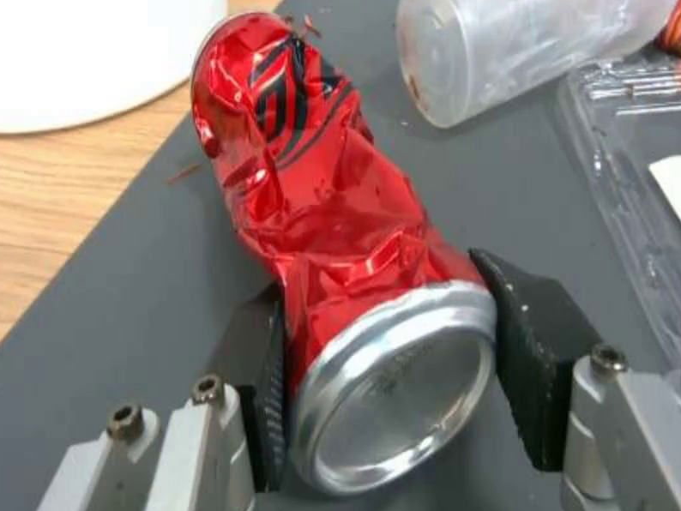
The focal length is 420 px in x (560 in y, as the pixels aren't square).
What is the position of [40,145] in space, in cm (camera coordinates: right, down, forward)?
(-15.5, -4.3, 21.8)

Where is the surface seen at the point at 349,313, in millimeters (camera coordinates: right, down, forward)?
(2, 10, 94)

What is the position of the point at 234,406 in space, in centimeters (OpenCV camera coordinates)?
(-2.1, 2.2, 8.1)

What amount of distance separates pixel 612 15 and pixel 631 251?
0.103 metres

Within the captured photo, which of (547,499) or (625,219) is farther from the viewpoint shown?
(625,219)

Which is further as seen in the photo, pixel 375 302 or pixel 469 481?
pixel 469 481

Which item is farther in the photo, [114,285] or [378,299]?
[114,285]

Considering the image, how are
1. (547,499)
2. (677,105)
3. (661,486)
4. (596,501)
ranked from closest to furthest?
1. (661,486)
2. (596,501)
3. (547,499)
4. (677,105)

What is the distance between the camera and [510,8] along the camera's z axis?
188 mm

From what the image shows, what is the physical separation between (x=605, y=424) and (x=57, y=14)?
0.768 feet

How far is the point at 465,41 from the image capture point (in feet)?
0.601

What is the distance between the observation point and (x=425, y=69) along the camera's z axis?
0.205 metres

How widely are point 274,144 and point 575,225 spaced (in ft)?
0.427

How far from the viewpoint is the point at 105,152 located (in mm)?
213

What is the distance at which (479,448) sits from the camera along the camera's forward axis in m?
0.120

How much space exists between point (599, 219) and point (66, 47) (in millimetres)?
250

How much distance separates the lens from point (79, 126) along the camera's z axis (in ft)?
0.746

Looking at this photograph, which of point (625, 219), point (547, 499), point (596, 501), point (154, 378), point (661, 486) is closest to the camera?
point (661, 486)

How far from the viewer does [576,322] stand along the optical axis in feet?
0.294

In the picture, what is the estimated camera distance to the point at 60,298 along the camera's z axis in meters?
0.157

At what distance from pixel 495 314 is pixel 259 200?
6.8 cm

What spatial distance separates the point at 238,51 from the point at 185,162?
86 millimetres

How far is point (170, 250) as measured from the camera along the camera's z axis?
170 mm
